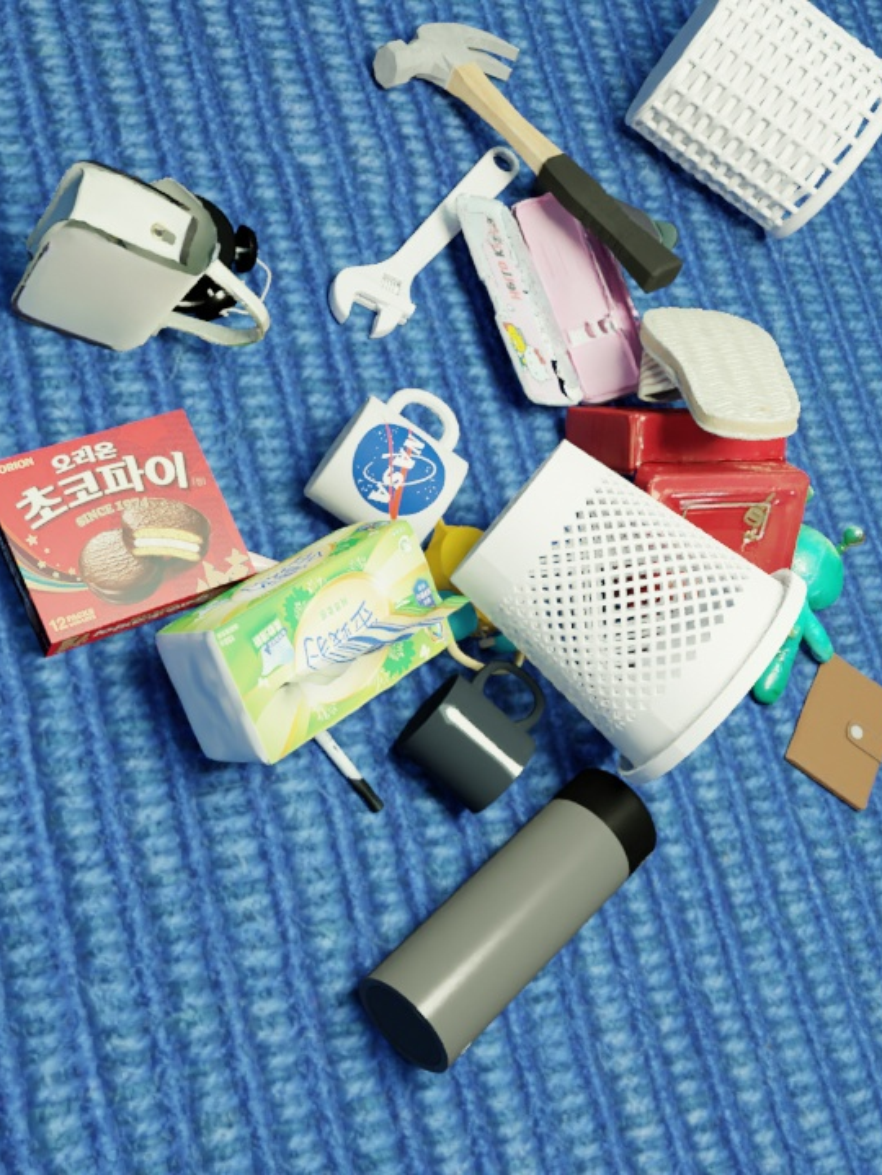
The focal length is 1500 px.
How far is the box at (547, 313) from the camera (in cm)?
130.4
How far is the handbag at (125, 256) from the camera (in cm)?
108.2
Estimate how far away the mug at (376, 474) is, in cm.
114.6
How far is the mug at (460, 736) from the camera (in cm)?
110.6
